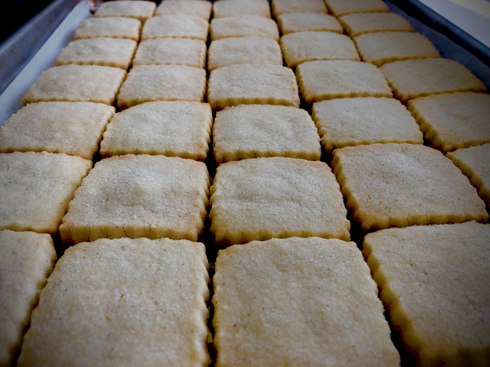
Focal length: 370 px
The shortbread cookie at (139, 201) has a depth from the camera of 0.147 m.
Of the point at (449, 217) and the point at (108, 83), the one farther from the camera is the point at (108, 83).
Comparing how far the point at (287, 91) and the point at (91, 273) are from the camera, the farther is the point at (287, 91).
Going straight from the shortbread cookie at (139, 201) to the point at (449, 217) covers 0.125 m.
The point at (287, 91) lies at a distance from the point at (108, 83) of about 0.100 m.
